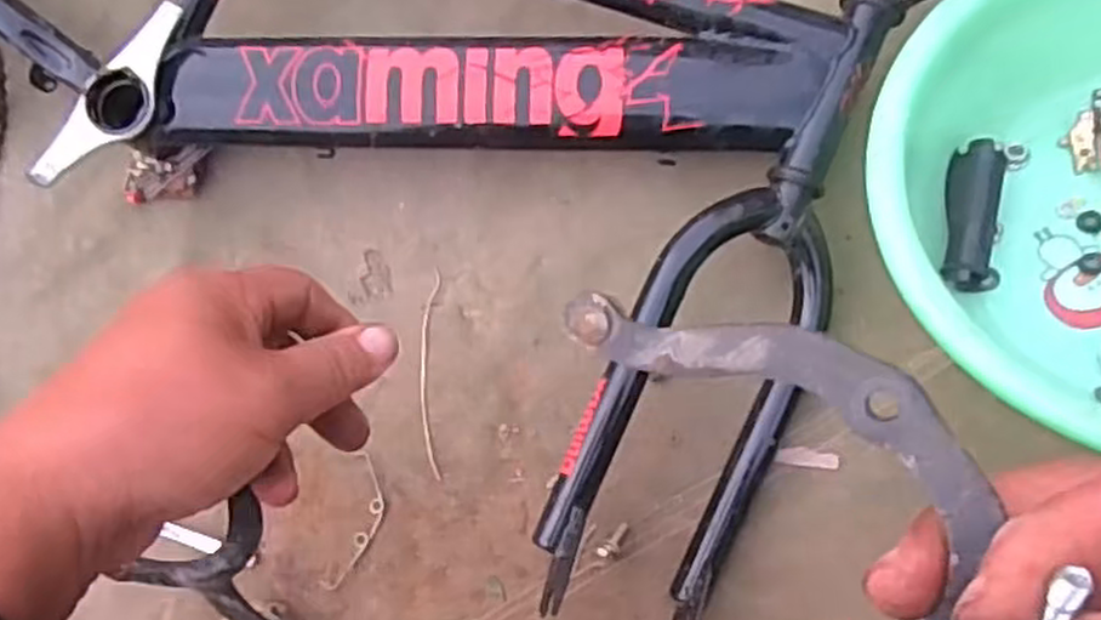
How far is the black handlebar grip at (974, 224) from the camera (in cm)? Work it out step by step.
Opposite edges: (979, 139), (966, 292)
Real span ≈ 10.5 cm
Span in pixels = √((979 − 966)² + (292 − 139)²) = 154 px
Focal length ≈ 920 px
Depth = focal length × real span / span in pixels = 920 × 10.5 / 154 = 62.7 cm
